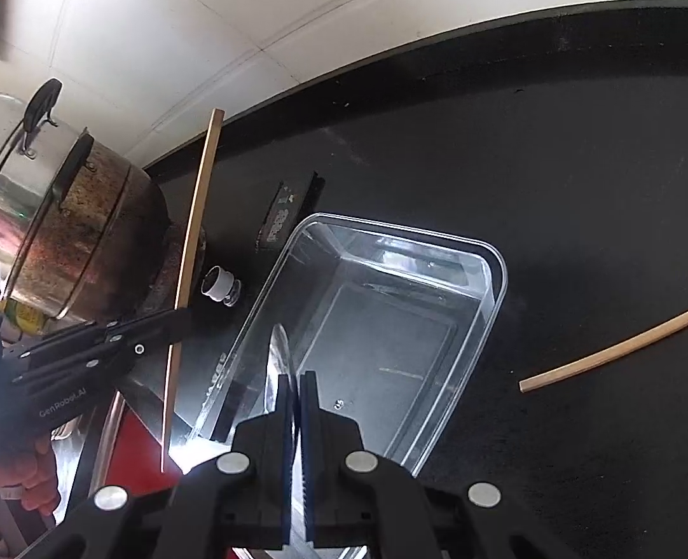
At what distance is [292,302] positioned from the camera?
0.341 meters

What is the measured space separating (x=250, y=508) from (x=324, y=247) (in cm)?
28.9

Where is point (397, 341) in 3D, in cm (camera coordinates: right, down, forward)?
(3.7, 4.2, 26.7)

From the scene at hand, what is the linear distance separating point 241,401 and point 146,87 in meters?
0.613

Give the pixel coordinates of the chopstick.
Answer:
(192, 256)

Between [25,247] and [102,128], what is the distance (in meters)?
0.620

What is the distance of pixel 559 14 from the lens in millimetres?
260

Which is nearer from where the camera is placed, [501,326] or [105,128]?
[501,326]

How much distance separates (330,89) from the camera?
481 mm

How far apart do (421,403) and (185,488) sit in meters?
0.192

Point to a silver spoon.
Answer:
(278, 358)

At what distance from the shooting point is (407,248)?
10.86 inches

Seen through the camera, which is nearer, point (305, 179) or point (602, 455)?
point (602, 455)

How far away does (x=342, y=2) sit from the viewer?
14.15 inches

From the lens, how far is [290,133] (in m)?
0.515

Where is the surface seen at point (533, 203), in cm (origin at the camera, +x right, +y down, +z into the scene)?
(13.0, -5.2, 24.2)

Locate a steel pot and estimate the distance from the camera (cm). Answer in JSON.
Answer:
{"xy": [40, 218], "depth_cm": 33.9}

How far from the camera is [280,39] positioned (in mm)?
438

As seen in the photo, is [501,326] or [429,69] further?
[429,69]

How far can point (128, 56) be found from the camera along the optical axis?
20.69 inches
